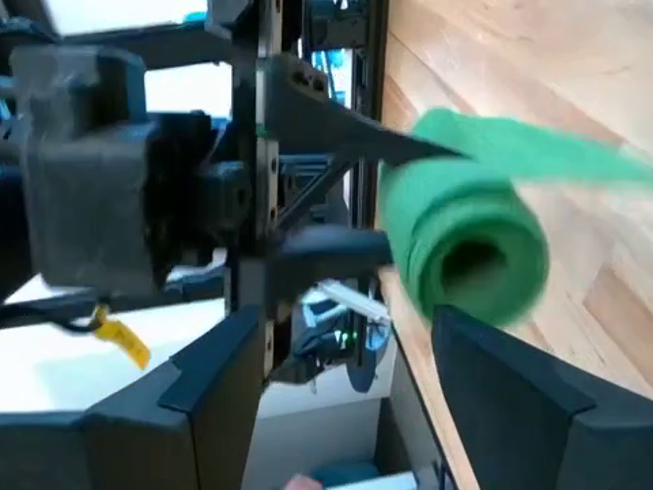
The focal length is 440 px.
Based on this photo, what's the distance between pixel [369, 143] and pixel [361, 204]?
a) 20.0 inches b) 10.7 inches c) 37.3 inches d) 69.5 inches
a

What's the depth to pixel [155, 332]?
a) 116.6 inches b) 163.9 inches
a

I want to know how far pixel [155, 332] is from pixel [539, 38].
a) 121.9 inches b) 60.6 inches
a

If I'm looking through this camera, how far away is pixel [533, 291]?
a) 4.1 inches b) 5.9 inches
b

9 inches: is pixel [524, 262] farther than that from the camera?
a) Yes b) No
b

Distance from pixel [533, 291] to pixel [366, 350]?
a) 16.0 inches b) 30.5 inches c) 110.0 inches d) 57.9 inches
b

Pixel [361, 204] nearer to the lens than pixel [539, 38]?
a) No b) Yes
a

